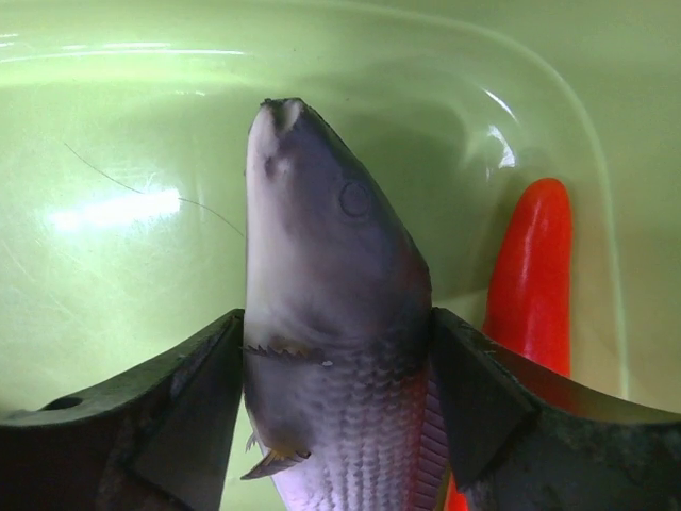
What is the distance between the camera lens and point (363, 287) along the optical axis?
0.111 m

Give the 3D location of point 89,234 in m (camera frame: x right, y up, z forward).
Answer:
(-0.078, 0.006, 0.142)

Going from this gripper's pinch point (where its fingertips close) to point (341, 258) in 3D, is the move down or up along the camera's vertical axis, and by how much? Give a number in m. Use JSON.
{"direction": "up", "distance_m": 0.019}

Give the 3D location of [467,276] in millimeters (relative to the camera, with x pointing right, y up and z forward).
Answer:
(45, -7, 164)

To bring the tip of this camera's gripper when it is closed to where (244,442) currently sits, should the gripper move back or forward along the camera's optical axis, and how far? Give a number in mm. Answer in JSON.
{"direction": "forward", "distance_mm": 22}

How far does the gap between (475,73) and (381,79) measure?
30 millimetres

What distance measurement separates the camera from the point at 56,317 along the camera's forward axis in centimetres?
14.9

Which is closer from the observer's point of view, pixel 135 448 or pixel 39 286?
pixel 135 448

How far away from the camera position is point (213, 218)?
0.146 meters

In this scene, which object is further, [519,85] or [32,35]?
[519,85]

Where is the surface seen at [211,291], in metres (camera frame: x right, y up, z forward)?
(-0.043, -0.012, 0.153)

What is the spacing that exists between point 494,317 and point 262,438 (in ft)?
0.263

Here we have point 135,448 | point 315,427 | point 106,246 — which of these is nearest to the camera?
point 135,448

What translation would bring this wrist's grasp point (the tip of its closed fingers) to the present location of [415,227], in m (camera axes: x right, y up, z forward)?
(0.026, 0.029, 0.006)

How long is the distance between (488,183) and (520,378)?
8.3 centimetres

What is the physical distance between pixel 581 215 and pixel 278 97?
101mm

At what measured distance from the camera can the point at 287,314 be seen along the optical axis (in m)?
0.112

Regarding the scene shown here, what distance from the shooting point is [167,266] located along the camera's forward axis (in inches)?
5.85

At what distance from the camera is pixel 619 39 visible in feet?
0.438

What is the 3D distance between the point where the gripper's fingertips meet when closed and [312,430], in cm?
3.9

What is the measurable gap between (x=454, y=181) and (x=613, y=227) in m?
0.049

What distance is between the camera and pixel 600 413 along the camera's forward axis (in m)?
0.065

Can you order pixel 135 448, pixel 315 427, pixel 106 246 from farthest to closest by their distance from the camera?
1. pixel 106 246
2. pixel 315 427
3. pixel 135 448

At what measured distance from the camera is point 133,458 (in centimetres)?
6.6

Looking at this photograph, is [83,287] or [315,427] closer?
[315,427]

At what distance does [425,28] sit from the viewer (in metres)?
0.136
